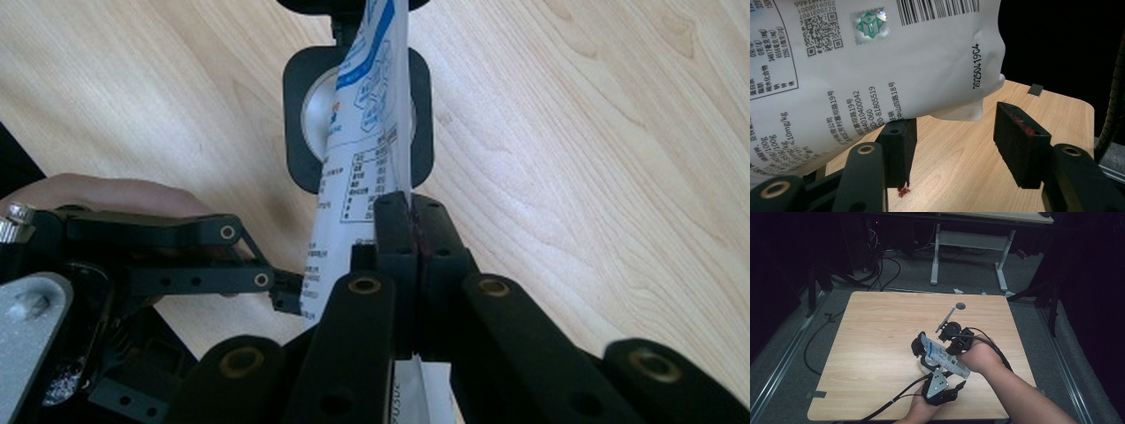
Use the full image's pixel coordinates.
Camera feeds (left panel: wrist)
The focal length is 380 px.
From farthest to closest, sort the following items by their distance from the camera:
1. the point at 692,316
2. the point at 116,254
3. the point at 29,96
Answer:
the point at 692,316, the point at 29,96, the point at 116,254

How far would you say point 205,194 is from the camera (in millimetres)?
264

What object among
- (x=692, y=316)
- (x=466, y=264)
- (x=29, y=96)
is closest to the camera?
(x=466, y=264)

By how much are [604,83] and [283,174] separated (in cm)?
24.5

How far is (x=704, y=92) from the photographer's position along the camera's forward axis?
28.9 cm

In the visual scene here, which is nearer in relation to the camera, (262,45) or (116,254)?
(116,254)

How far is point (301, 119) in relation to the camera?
187 mm

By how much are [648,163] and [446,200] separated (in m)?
0.159

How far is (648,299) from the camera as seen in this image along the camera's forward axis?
291 millimetres

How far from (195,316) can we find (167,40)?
193 mm

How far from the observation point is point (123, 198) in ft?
0.514

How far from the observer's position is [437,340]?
0.273 ft

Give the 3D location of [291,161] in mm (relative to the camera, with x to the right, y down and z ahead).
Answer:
(-39, -25, 187)

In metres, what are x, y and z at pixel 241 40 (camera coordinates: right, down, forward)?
(-0.089, -0.120, 0.262)

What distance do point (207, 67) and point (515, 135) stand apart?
22.3 centimetres

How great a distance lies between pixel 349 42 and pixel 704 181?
293 mm

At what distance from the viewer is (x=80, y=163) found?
0.257 m

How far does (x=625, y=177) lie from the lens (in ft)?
0.939

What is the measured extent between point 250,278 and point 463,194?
176mm

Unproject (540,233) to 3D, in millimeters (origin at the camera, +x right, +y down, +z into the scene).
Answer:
(126, 16, 283)

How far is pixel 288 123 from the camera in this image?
18.6cm

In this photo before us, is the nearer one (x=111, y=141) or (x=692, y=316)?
(x=111, y=141)

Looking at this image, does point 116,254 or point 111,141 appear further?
point 111,141
